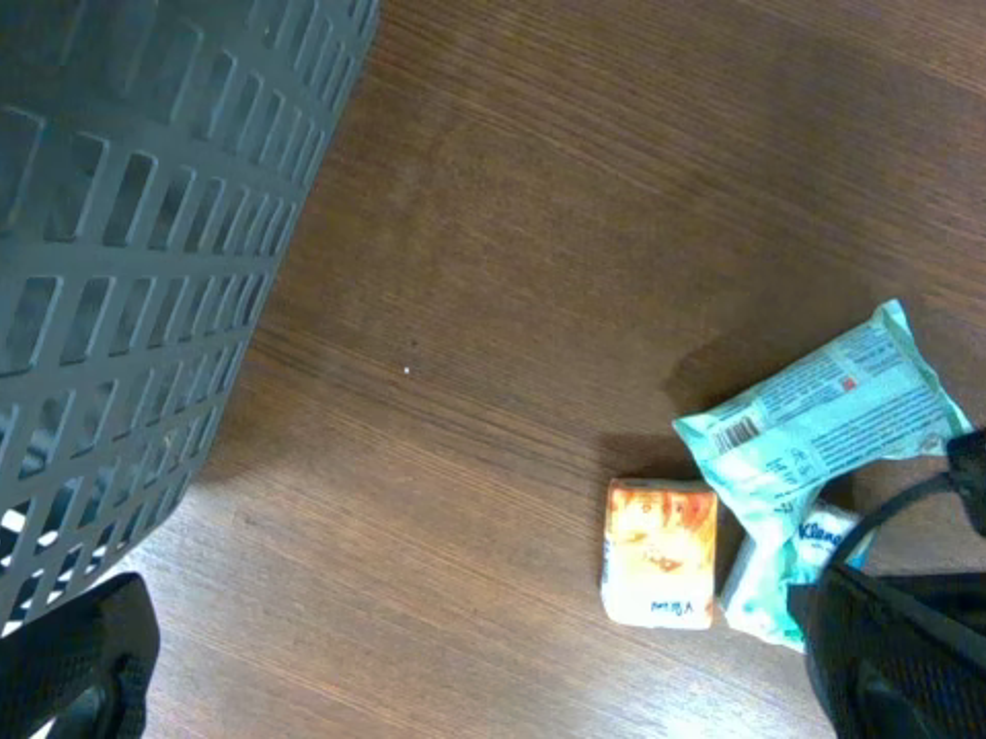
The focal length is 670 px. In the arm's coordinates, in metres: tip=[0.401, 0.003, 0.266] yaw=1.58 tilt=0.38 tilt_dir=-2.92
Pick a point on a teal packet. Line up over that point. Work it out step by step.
Teal packet: pixel (853, 409)
Going straight down, the gripper lands at: (530, 392)
Error right in the picture ≈ 0.155 m
Error up in the picture ≈ -0.001 m
Picture right, in the arm's axes = (cos(yaw), sin(yaw)) = (cos(1.58), sin(1.58)) = (-0.009, 1.000)
Picture up, in the arm's axes = (-sin(yaw), cos(yaw)) = (-1.000, -0.009)
Move = error right × picture right + error up × picture up = 0.155 × (-0.009, 1.000) + (-0.001) × (-1.000, -0.009) = (0.000, 0.155) m
New position = tip + move = (0.401, 0.003) + (0.000, 0.155) = (0.401, 0.158) m
Distance to move = √(0.000² + 0.155²) = 0.155 m
Lined up before the move (within 0.02 m)? 0.155 ≥ 0.02, so no
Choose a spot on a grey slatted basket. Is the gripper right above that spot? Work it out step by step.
Grey slatted basket: pixel (79, 140)
Going straight down, the gripper lands at: (530, 392)
Error right in the picture ≈ -0.099 m
Error up in the picture ≈ 0.081 m
Picture right, in the arm's axes = (cos(yaw), sin(yaw)) = (cos(1.58), sin(1.58)) = (-0.009, 1.000)
Picture up, in the arm's axes = (-sin(yaw), cos(yaw)) = (-1.000, -0.009)
Move = error right × picture right + error up × picture up = -0.099 × (-0.009, 1.000) + 0.081 × (-1.000, -0.009) = (-0.080, -0.100) m
New position = tip + move = (0.401, 0.003) + (-0.080, -0.100) = (0.321, -0.097) m
Distance to move = √((-0.080)² + (-0.100)²) = 0.128 m
Lined up (within 0.02 m)? 0.128 ≥ 0.02, so no
